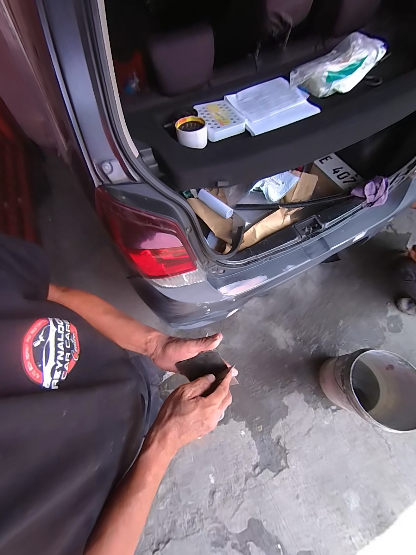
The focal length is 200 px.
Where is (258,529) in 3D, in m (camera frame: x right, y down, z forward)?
(0.243, 1.221, 0.970)

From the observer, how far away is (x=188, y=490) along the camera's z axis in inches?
40.42

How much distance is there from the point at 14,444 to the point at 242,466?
4.282ft

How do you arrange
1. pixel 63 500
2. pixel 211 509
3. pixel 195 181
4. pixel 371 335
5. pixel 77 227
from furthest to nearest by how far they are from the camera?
1. pixel 77 227
2. pixel 371 335
3. pixel 211 509
4. pixel 195 181
5. pixel 63 500

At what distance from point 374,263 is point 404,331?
1.687 ft

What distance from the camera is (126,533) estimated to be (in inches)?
9.73

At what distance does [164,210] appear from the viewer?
52.8cm

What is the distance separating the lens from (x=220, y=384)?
33.2cm

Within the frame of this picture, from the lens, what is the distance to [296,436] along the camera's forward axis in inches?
43.87

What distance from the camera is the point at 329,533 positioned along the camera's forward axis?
3.189 feet

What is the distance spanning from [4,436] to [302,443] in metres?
1.408

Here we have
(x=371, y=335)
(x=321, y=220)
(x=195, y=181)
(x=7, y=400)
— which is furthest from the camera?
(x=371, y=335)

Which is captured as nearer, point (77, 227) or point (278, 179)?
point (278, 179)

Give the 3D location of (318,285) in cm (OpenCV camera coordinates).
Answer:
(81.2, 5.7, 146.7)

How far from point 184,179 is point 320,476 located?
5.073 ft

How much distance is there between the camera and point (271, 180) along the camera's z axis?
3.487 ft

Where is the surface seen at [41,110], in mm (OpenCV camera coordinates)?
(-397, -399, 479)

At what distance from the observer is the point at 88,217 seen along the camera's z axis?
193.8 centimetres

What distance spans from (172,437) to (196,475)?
1.116 metres

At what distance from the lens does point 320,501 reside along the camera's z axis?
1.017 meters

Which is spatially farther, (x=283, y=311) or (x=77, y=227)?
(x=77, y=227)

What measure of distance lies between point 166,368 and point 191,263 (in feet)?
1.009

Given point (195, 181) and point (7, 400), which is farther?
point (195, 181)
